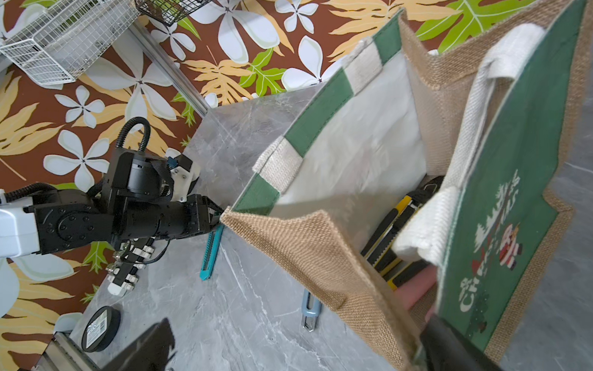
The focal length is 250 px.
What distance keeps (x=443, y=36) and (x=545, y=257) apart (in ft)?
1.400

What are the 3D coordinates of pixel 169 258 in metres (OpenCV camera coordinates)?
(-0.289, 0.155, 0.568)

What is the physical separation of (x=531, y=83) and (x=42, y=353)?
96.8cm

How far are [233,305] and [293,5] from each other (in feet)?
1.912

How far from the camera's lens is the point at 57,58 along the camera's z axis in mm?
490

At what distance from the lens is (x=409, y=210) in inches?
12.91

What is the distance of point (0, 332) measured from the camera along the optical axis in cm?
53.0

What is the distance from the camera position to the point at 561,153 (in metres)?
0.244

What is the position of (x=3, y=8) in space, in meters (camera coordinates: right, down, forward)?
(-0.608, -0.342, 0.524)

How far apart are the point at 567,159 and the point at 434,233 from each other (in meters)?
0.344

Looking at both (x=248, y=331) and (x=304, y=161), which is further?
(x=248, y=331)

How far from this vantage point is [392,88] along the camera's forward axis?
11.16 inches

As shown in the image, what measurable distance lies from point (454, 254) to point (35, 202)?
0.443m

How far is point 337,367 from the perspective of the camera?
312 millimetres

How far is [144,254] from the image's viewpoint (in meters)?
0.600

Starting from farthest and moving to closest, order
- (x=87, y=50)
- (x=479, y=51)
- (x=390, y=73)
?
(x=87, y=50) → (x=390, y=73) → (x=479, y=51)

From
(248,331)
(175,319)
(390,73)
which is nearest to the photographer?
(390,73)

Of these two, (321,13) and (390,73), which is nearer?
(390,73)

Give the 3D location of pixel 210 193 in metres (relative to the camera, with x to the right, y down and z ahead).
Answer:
(-0.215, 0.019, 0.632)

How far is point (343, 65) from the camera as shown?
246mm

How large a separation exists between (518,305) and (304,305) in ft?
0.791

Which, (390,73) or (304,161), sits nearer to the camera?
(304,161)

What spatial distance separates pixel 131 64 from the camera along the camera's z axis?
2.456ft
